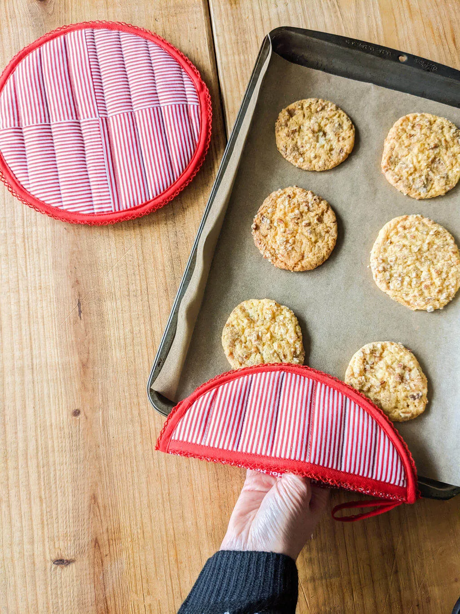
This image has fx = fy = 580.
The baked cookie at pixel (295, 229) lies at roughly 49.9 cm from the camera.
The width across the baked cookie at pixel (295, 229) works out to 7.3 cm.
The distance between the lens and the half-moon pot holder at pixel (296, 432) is 44.0 cm.
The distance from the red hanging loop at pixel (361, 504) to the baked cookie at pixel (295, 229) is 23.2 cm.
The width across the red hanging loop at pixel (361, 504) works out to 1.3 cm.
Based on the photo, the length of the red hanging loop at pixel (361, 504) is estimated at 5.6 cm.
